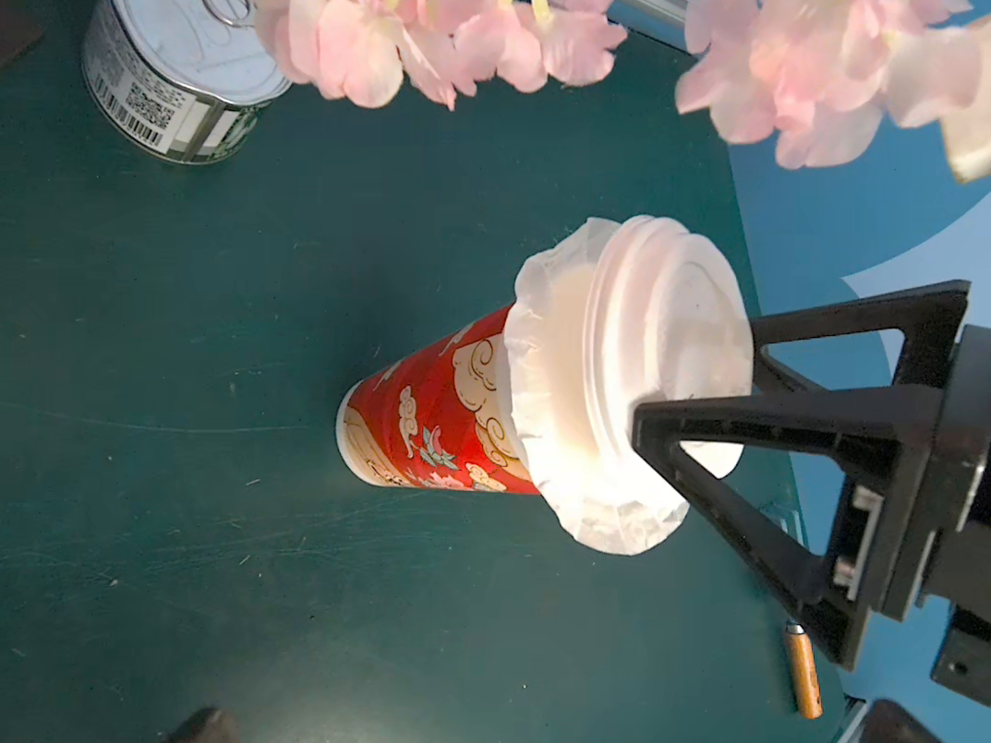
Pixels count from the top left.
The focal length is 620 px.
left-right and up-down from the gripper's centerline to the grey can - 14.7 centimetres left / 7.3 centimetres up
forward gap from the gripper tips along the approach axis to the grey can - 20.9 centimetres
